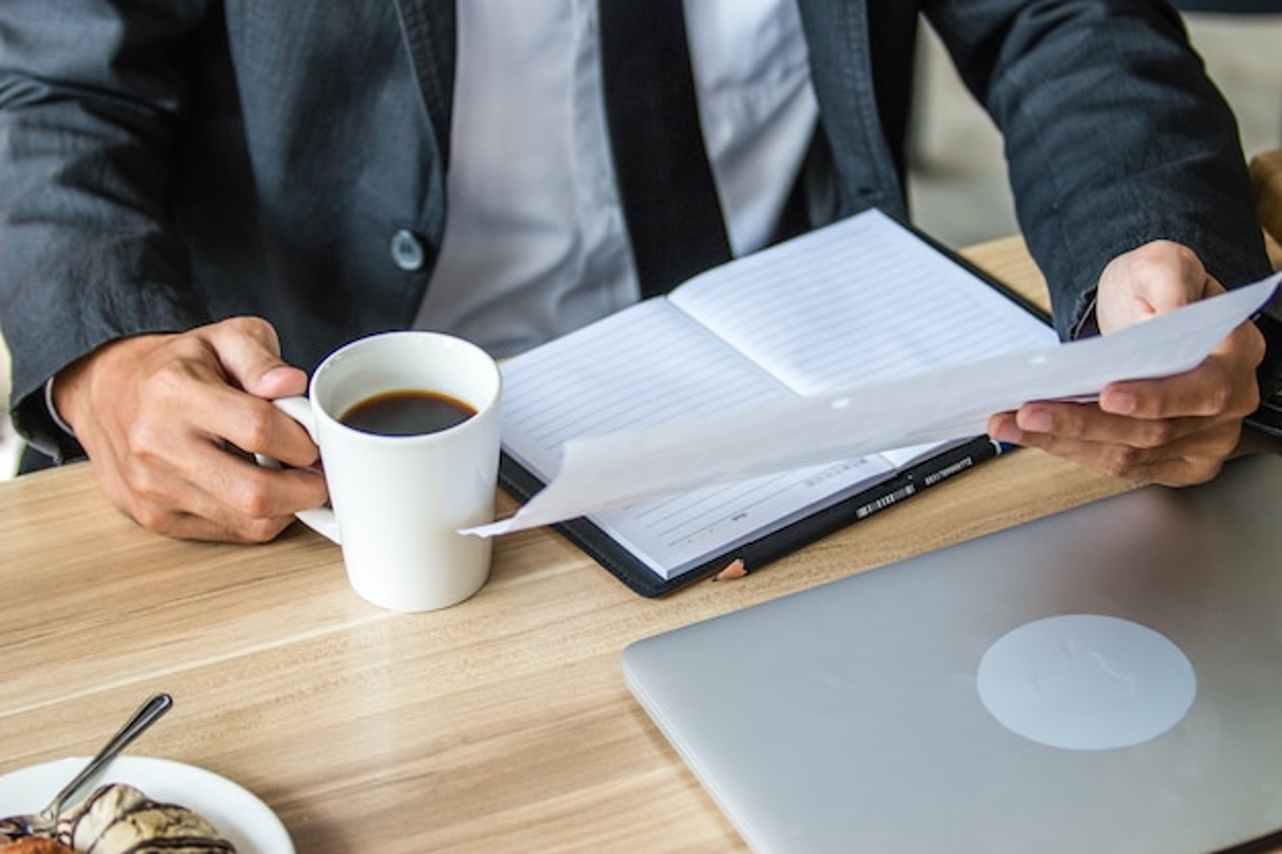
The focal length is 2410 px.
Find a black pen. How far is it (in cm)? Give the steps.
Position in the image: (861, 506)
Endpoints: (713, 576), (1004, 443)
Apparent size = sqrt((1004 - 713)^2 + (576 - 443)^2) = 320 px
Actual size ≈ 13.3 cm
Distance = focal length * actual size / apparent size = 2410 * 13.3 / 320 = 100.2 cm
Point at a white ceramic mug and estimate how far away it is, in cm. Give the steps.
Position in the image: (406, 472)
Endpoints: (394, 332), (418, 609)
Apparent size = sqrt((418 - 394)^2 + (609 - 332)^2) = 278 px
Actual size ≈ 10.8 cm
Distance = focal length * actual size / apparent size = 2410 * 10.8 / 278 = 93.6 cm
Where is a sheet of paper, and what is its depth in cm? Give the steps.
Position in the image: (873, 416)
Endpoints: (474, 533), (1278, 281)
Apparent size = sqrt((1278 - 474)^2 + (533 - 281)^2) = 843 px
Actual size ≈ 29.4 cm
Distance = focal length * actual size / apparent size = 2410 * 29.4 / 843 = 84.0 cm
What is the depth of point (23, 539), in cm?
100.5
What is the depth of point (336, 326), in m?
1.26
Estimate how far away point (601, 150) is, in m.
1.26
